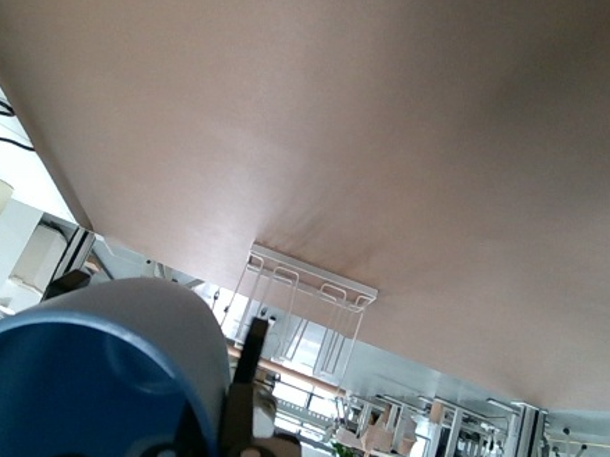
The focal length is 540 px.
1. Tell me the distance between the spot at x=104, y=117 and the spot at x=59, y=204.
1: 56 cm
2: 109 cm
1
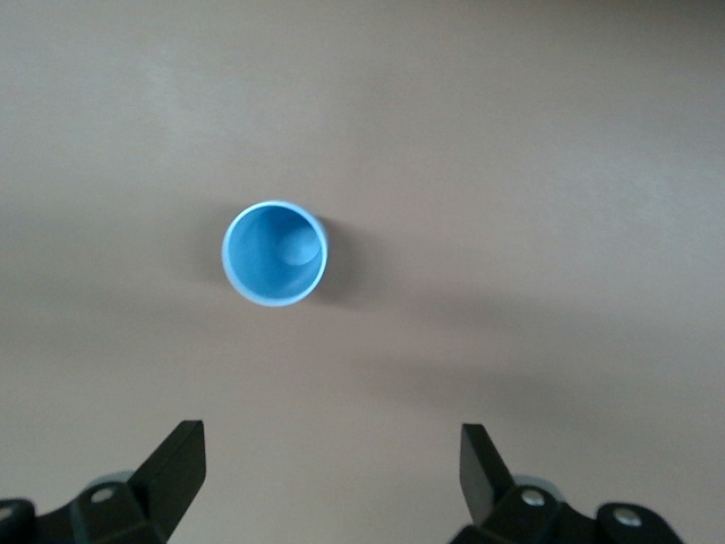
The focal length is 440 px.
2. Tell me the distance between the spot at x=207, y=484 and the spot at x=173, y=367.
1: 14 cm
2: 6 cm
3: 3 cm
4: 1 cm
1
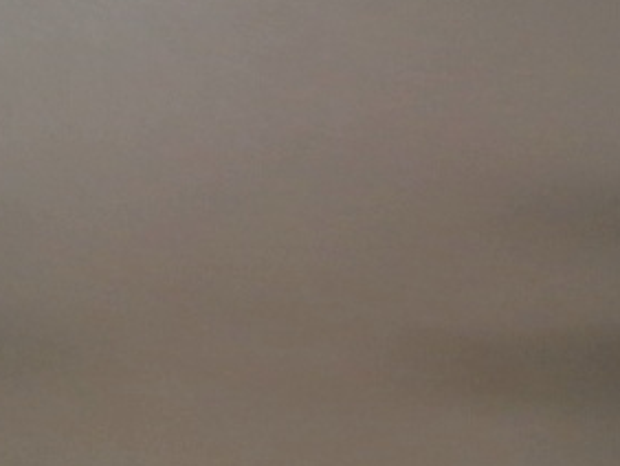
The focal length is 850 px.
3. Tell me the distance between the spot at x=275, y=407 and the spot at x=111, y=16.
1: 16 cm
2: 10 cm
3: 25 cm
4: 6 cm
3
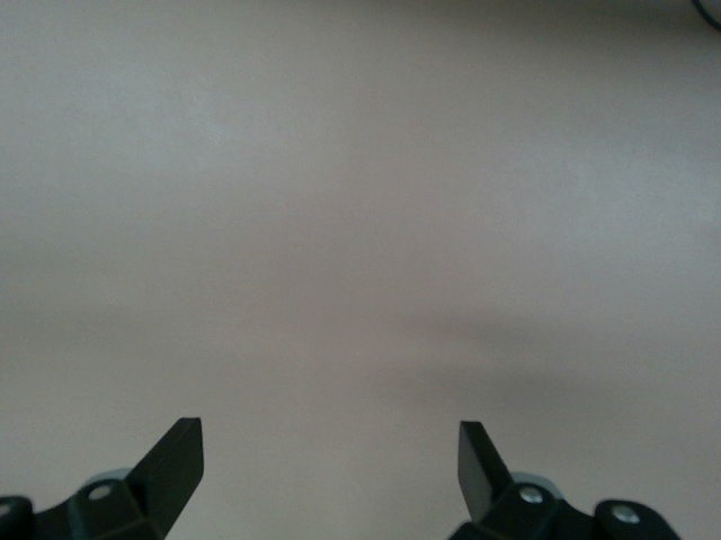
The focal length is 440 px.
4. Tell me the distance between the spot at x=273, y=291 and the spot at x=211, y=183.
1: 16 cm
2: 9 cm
1
